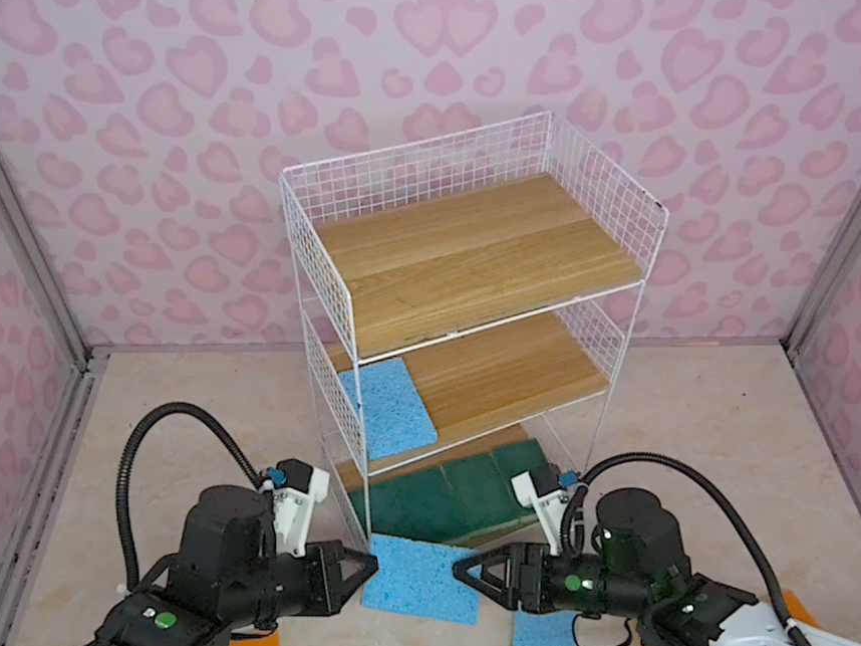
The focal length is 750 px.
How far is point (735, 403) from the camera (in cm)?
116.0
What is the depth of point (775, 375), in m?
1.212
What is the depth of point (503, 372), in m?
0.858
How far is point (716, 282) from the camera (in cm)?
117.8
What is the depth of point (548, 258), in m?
0.734
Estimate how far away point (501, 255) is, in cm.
73.8
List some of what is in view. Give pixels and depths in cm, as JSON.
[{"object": "blue sponge", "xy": [395, 415], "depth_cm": 80.4}]
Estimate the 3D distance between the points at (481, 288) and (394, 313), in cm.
8.9
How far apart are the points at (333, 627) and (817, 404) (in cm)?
85.6
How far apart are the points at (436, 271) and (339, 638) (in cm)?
46.8
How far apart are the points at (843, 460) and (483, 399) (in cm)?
66.9
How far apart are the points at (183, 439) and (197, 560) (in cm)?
54.9
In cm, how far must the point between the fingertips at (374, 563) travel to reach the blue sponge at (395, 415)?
15.6
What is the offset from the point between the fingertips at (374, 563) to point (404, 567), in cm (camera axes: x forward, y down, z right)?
0.2, 0.5, 3.1
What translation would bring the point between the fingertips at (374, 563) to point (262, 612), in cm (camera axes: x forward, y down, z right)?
-11.8, 1.9, -9.4
